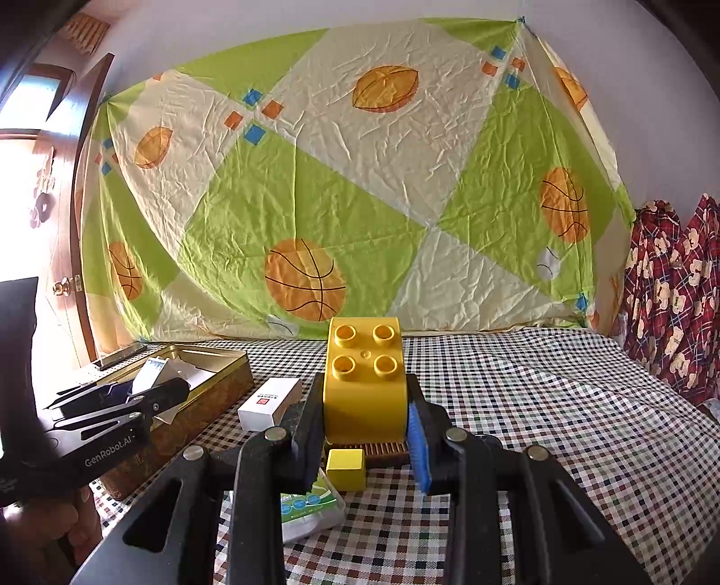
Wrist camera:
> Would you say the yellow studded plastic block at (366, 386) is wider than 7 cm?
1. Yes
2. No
2. No
